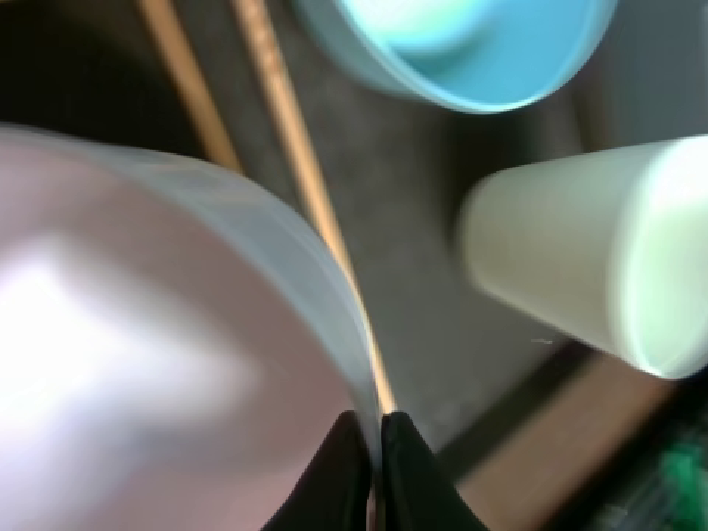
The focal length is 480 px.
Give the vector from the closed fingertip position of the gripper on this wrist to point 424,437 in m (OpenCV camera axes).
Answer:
(0.031, 0.046, 0.127)

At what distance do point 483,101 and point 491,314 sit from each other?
0.367 feet

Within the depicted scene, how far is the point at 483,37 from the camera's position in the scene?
18.8cm

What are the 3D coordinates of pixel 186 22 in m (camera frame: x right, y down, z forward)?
(-0.051, -0.075, 0.148)

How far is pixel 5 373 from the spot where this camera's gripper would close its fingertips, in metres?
0.09

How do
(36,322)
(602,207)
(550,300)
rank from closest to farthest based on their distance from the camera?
(36,322) → (602,207) → (550,300)

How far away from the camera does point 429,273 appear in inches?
8.22

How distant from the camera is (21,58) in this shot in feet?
0.43

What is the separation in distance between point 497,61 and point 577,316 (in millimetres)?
99

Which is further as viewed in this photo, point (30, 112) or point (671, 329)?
point (671, 329)

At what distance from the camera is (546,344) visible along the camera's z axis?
25.3 cm

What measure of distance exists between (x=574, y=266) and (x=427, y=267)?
2.73 inches

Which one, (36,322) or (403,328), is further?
(403,328)

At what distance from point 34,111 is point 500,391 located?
0.731 ft

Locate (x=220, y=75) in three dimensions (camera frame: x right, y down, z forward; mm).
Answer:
(-43, -61, 155)

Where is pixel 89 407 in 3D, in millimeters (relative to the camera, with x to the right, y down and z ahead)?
(-72, 39, 131)

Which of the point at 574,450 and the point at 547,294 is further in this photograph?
the point at 574,450

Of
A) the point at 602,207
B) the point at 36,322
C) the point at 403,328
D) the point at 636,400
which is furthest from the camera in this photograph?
the point at 636,400

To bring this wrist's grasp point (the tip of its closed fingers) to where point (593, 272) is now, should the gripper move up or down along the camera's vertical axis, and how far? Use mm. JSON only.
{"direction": "up", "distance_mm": 32}

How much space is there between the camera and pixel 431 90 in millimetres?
144

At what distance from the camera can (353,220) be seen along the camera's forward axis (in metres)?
0.19

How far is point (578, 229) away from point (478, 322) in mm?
87

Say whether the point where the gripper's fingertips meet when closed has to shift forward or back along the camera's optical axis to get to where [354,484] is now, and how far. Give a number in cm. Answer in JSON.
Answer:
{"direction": "back", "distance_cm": 2.9}

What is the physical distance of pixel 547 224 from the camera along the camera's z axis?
0.534ft

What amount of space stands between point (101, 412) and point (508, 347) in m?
0.18

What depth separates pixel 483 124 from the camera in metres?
0.21

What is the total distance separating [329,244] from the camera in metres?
0.18
